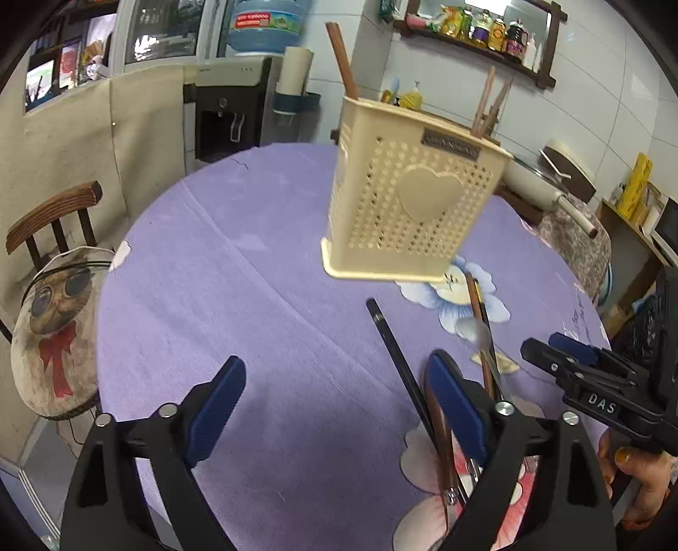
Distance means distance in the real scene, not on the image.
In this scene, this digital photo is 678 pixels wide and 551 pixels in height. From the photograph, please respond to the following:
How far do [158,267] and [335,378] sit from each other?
195mm

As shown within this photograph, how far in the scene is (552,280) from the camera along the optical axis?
33.4 centimetres

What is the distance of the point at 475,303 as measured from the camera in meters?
0.253

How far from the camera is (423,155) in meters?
0.164

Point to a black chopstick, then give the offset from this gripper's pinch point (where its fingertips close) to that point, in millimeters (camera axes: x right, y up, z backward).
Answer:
(394, 352), offset (44, -17, -64)

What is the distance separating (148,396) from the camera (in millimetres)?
129

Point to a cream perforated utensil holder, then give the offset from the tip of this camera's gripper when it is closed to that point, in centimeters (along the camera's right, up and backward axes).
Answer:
(407,212), offset (5.6, 9.4, -7.1)

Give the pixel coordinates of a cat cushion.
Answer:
(55, 318)

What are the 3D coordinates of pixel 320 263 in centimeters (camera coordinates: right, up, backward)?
(-1.7, 2.2, -25.5)

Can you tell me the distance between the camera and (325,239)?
277 mm

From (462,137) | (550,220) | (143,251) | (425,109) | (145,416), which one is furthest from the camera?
(425,109)

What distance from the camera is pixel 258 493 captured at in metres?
0.106

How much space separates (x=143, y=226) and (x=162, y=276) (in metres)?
0.110

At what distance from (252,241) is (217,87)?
0.775 metres

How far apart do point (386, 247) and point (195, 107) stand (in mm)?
970

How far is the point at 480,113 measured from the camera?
19.7cm

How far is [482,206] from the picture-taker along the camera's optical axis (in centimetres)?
20.2

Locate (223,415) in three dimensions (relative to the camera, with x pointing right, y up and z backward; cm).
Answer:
(-4.3, -4.8, -8.1)

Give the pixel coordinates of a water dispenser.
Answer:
(229, 115)

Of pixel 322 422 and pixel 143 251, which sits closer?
pixel 322 422
